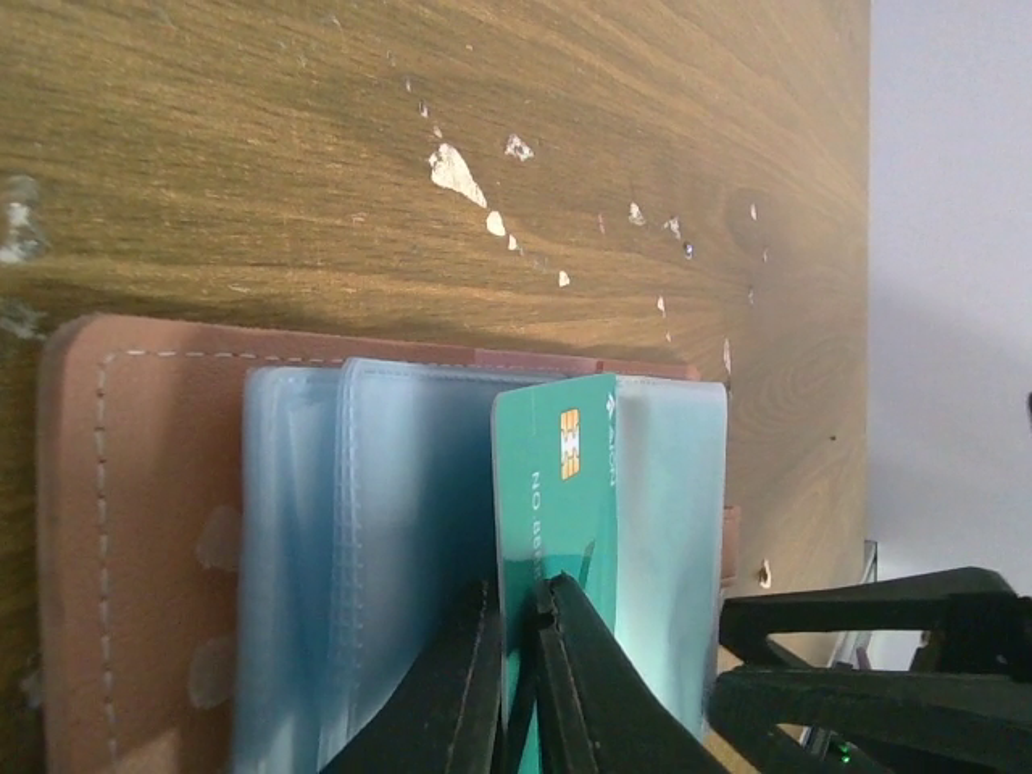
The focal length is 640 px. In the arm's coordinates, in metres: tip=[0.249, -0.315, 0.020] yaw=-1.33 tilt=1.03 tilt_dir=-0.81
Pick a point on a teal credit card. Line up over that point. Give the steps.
Teal credit card: at (553, 431)
Spot straight below the gripper: (518, 620)
Error right in the image: about 0.009 m
Error up in the image: about 0.028 m
Image right, in the arm's axes = (cos(yaw), sin(yaw)) = (cos(-1.33), sin(-1.33)) = (0.238, -0.971)
Image up, in the arm's axes = (-sin(yaw), cos(yaw)) = (0.971, 0.238)
Move = error right * image right + error up * image up = 0.009 * (0.238, -0.971) + 0.028 * (0.971, 0.238) = (0.029, -0.002) m
Goal = tip + move = (0.249, -0.315) + (0.029, -0.002) = (0.278, -0.317) m
Distance to move = sqrt(0.029^2 + (-0.002)^2) = 0.029 m
Lined up before moving (within 0.02 m)? 0.029 >= 0.02, so no
